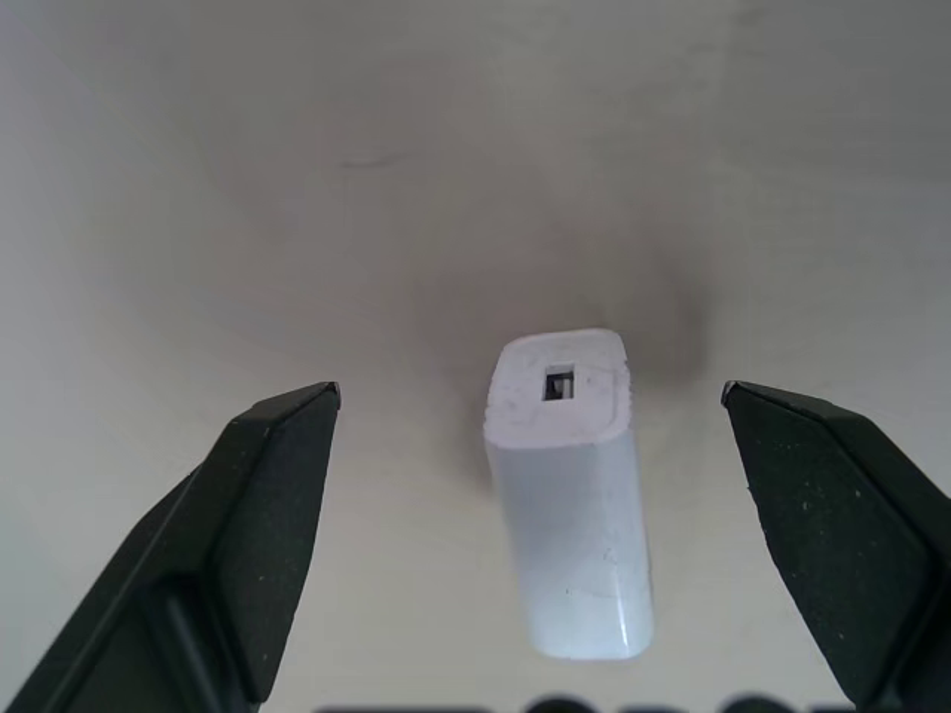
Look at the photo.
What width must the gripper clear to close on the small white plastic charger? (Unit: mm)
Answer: Around 23 mm.
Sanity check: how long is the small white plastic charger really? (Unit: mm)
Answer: Around 65 mm.
